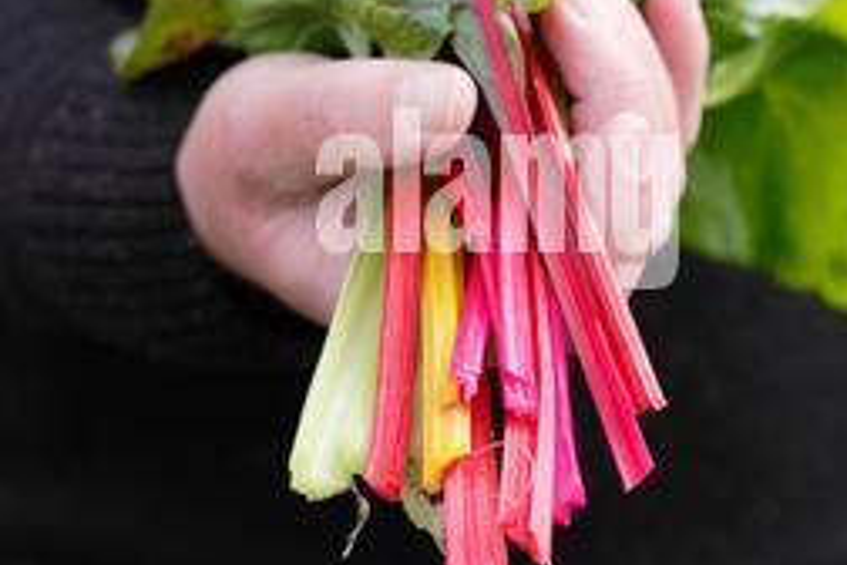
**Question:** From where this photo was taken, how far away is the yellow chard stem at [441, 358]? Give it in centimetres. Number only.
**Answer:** 100.7

